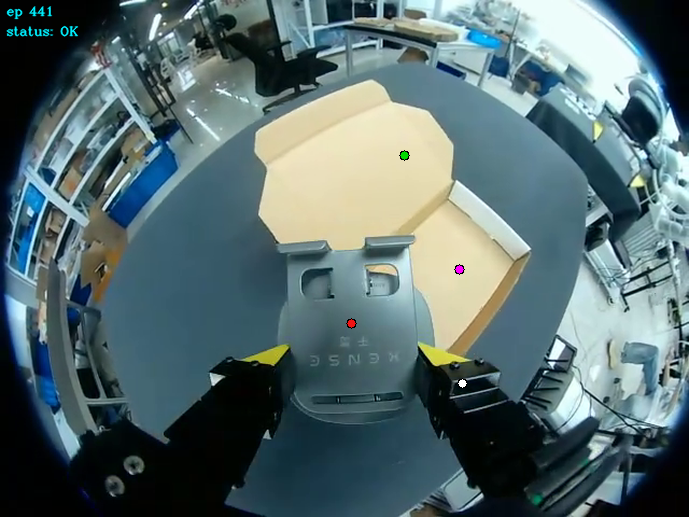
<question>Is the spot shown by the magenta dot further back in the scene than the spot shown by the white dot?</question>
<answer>yes</answer>
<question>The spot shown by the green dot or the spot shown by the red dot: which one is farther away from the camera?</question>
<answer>spot shown by the green dot</answer>
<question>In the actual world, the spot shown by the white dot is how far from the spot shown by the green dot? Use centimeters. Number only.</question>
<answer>25.7</answer>
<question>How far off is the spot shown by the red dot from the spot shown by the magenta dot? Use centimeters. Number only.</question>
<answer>22.0</answer>
